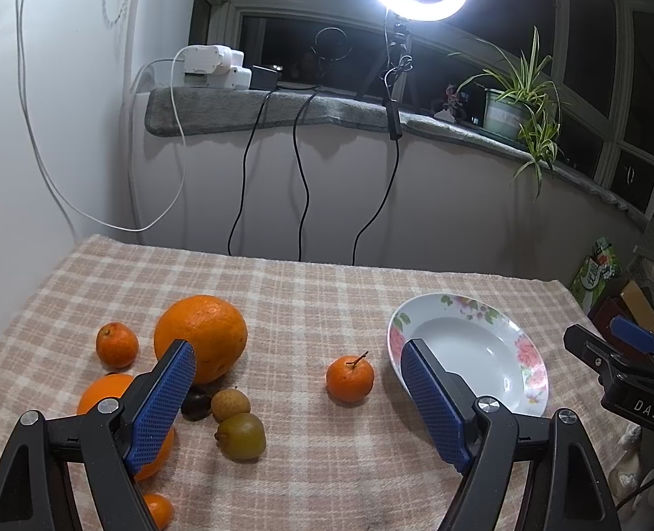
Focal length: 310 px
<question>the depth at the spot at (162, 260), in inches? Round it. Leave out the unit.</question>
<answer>13</answer>
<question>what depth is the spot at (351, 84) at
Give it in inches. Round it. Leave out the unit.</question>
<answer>44</answer>
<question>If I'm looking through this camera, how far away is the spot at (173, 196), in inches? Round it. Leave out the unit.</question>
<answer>20</answer>
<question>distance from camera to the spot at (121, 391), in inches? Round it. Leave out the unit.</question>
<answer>6</answer>
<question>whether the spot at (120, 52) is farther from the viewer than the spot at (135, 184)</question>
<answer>No</answer>
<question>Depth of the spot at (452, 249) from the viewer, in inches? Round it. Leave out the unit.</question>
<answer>25</answer>
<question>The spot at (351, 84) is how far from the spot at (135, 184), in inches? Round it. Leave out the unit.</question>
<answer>39</answer>
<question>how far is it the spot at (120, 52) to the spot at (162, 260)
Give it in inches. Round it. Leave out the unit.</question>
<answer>14</answer>
